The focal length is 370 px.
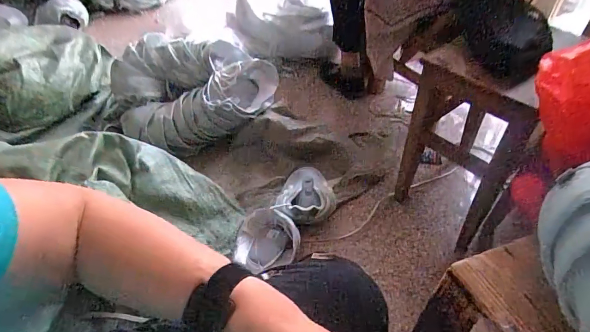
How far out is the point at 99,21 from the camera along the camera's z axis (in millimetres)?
1823

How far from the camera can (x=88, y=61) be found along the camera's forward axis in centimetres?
124.3

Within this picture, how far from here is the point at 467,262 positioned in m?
0.364

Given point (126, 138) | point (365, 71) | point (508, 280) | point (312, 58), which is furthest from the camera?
point (312, 58)

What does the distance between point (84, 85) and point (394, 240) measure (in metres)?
1.079

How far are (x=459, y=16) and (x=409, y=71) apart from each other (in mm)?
263

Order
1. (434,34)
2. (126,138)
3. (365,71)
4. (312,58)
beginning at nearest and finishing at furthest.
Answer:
(126,138)
(434,34)
(365,71)
(312,58)

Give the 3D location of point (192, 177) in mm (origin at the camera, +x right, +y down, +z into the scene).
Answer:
(-260, 30, 938)

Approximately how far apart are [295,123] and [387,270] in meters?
0.505

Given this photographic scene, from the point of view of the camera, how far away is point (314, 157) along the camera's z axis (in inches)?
44.73

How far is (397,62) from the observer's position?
1.223 metres

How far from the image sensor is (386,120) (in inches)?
50.36

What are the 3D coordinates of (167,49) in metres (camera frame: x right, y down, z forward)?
(-0.381, -0.348, 1.105)

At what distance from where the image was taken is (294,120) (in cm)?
114.3

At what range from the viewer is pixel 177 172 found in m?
0.928

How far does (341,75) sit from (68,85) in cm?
92.2

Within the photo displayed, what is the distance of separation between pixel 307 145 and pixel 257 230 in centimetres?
32.1

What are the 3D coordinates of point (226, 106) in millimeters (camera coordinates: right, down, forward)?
(-200, -174, 1075)

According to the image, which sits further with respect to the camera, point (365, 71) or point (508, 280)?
point (365, 71)

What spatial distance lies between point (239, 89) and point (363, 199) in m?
0.497

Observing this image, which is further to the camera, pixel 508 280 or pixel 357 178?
pixel 357 178

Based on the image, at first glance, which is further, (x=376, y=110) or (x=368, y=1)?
(x=376, y=110)

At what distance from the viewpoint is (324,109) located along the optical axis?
1.383m
